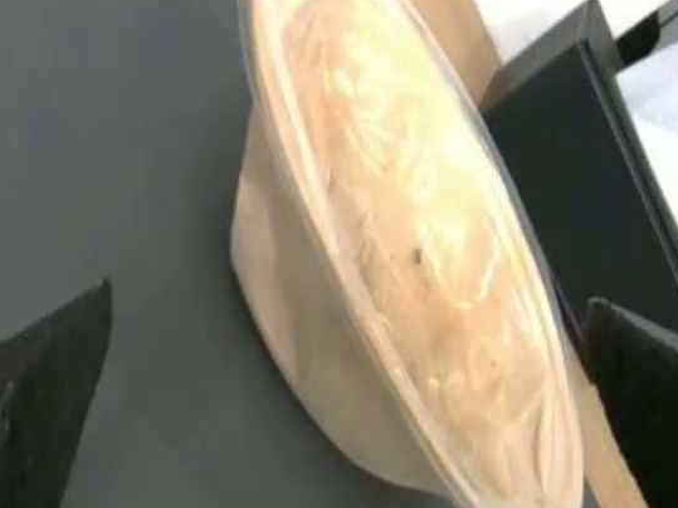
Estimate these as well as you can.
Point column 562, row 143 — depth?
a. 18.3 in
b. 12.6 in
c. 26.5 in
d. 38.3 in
a
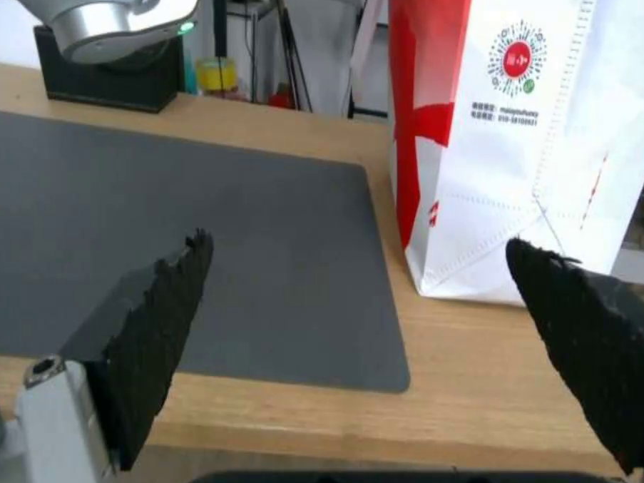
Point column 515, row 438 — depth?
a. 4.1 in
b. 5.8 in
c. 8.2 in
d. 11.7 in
d
